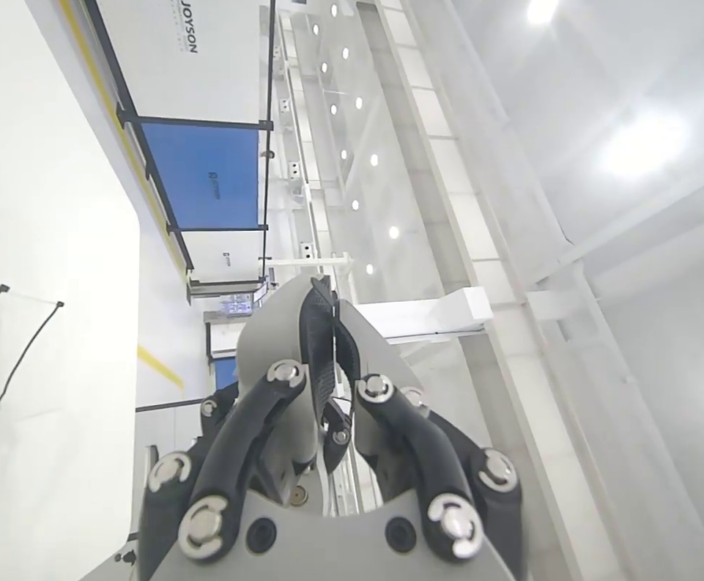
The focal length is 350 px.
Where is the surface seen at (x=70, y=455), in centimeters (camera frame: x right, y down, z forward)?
(-31.6, 18.4, 34.0)

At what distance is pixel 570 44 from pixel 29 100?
367.9 cm

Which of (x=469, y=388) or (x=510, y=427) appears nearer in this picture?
(x=510, y=427)

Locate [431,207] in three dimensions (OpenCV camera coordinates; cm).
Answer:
(102.1, -107.2, 437.0)

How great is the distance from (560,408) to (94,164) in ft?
11.87

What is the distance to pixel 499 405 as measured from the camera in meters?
3.46

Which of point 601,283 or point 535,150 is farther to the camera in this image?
point 535,150

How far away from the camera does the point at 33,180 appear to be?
0.32 m

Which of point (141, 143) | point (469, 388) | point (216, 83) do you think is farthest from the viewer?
point (469, 388)

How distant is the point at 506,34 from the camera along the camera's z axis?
10.934 ft

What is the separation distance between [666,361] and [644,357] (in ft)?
0.45

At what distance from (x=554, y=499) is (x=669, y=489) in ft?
2.50

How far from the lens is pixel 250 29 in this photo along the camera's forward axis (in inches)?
77.21

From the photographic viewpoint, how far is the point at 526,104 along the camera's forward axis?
3236 mm

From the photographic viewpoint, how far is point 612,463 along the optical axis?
106.53 inches

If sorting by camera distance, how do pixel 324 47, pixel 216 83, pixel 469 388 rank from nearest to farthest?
pixel 216 83, pixel 469 388, pixel 324 47

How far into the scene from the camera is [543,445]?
111.67 inches

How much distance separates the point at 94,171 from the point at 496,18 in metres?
4.28

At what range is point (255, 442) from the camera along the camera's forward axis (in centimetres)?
7.5

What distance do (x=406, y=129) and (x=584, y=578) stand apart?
5.04 m

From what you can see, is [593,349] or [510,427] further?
[510,427]

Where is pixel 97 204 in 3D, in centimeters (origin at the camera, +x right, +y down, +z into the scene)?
(-38.5, -12.9, 47.4)

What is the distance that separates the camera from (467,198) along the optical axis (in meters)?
3.81
